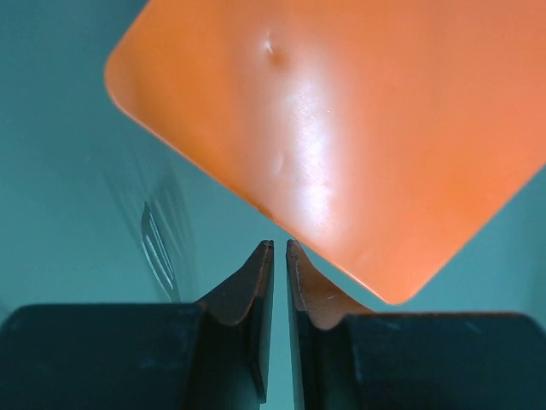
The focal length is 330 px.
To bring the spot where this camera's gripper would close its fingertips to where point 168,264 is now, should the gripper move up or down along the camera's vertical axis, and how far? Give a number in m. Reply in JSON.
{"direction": "down", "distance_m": 0.021}

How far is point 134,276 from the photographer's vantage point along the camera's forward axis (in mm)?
223

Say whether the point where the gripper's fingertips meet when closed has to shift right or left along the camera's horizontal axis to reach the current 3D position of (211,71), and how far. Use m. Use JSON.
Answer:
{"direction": "left", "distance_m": 0.025}

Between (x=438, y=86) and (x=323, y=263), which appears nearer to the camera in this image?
(x=438, y=86)

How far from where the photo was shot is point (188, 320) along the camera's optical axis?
0.114 ft

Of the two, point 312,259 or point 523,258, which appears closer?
point 312,259

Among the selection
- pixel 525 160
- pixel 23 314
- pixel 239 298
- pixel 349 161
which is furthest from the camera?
pixel 525 160

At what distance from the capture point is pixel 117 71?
0.12 m

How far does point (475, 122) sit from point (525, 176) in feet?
0.17

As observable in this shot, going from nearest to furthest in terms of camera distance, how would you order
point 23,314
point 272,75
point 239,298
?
point 23,314
point 239,298
point 272,75

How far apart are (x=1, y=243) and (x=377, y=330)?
0.24 meters

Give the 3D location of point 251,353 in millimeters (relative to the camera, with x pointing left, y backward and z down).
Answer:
(5, -65, 29)

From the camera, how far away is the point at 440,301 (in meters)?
0.31

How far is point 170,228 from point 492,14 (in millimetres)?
202

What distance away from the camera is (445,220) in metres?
0.18

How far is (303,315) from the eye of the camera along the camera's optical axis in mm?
71

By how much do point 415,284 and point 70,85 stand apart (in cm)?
21.7

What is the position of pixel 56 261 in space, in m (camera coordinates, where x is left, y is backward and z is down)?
(0.138, -0.206, 0.035)

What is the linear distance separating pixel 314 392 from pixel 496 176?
16.3 centimetres

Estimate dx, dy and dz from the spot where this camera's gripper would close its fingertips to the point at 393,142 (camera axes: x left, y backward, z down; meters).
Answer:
(-0.052, -0.003, -0.048)

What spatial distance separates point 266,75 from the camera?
0.13 metres

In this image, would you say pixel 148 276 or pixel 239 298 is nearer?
pixel 239 298

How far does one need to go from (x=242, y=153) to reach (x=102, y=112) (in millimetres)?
95

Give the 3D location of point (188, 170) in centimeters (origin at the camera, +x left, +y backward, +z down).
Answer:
(5.4, -20.3, -2.1)

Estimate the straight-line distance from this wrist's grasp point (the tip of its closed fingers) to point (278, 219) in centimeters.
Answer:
1.4

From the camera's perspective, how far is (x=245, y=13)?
0.12 meters

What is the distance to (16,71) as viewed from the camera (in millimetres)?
163
